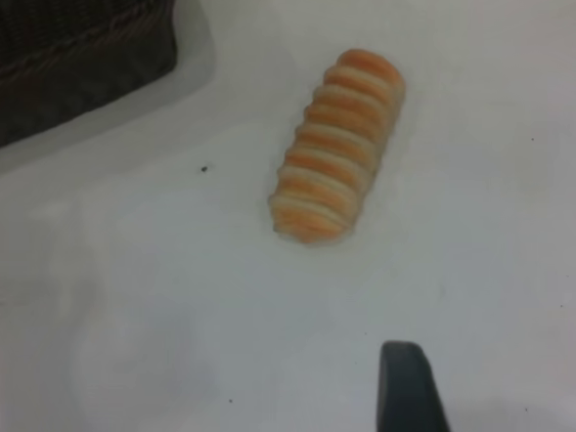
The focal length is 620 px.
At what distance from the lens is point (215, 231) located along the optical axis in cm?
46.6

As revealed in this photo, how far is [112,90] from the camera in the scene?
0.487 meters

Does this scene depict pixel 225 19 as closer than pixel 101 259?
No

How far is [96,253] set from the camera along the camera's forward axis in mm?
473

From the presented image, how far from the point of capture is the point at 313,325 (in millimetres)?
433

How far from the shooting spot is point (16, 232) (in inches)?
19.21

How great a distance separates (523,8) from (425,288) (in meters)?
0.234

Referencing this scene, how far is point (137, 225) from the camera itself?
0.476m

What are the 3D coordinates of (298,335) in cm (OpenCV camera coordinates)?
(0.7, 8.3, 43.2)

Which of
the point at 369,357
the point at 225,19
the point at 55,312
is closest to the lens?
the point at 369,357

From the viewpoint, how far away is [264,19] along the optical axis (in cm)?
52.0

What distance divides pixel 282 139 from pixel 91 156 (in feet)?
0.509

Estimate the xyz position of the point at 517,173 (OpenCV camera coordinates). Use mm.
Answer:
(163, -30, 449)

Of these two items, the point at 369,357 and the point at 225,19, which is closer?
the point at 369,357

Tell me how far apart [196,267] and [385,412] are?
37.1 cm

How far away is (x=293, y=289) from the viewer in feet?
1.454

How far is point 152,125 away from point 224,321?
172mm

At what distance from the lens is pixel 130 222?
1.567 feet

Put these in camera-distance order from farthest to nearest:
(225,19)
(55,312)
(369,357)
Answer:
(225,19), (55,312), (369,357)

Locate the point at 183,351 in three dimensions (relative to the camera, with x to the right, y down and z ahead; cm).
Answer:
(-7.4, 9.6, 43.9)

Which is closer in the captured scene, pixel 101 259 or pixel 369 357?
pixel 369 357

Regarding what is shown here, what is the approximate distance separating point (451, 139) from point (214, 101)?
7.36 inches

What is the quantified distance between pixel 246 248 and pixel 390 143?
13.3 cm
